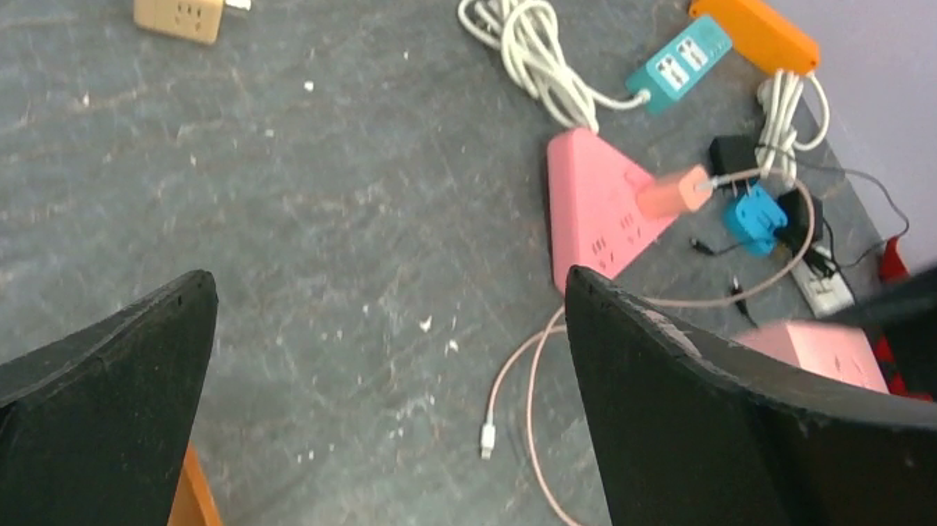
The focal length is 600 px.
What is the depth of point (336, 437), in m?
0.38
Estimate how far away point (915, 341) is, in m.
0.34
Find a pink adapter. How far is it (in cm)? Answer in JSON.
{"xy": [614, 206], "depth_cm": 49.1}
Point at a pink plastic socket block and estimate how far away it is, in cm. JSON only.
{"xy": [823, 348], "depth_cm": 32.4}
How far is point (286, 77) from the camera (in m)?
0.47
